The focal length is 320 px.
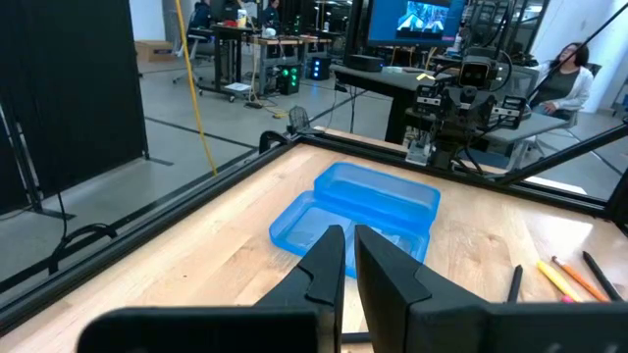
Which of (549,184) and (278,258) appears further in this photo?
(549,184)

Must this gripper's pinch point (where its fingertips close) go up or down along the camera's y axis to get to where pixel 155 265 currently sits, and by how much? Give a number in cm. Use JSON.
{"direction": "down", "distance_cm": 8.7}

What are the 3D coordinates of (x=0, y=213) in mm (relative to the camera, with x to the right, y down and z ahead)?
(-1581, 165, 1576)

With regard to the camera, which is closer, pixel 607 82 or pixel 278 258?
pixel 278 258

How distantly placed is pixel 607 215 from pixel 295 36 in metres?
4.526

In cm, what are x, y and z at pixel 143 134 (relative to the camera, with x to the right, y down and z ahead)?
(-131.2, -34.5, 239.9)

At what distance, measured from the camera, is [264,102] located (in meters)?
4.204

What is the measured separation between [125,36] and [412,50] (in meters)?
1.818

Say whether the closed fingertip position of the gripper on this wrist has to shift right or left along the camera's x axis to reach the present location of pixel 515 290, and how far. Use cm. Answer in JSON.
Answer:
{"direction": "right", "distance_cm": 25.7}

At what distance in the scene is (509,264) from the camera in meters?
0.475

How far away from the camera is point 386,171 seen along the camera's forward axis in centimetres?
73.6

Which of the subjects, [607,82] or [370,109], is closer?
[370,109]

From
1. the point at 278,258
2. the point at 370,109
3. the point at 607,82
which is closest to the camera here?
the point at 278,258

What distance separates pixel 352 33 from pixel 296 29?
394.2 cm

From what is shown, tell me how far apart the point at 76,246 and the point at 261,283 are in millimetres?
1384

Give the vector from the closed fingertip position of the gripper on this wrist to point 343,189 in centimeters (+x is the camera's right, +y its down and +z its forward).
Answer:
(4.4, 0.0, 51.6)

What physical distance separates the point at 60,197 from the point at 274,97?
10.155 ft

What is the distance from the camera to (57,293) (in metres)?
0.338

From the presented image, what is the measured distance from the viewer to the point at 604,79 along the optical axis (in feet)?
13.698

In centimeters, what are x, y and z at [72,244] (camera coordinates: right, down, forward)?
(-113.3, 29.9, 145.8)

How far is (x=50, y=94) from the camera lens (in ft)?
5.590

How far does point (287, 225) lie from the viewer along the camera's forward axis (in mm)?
495

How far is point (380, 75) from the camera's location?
121.4 cm

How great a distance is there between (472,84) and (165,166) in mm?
2320

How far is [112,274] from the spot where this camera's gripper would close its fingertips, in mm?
376

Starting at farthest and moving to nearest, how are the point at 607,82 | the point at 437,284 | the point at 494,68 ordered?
the point at 607,82
the point at 494,68
the point at 437,284

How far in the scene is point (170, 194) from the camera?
2055mm
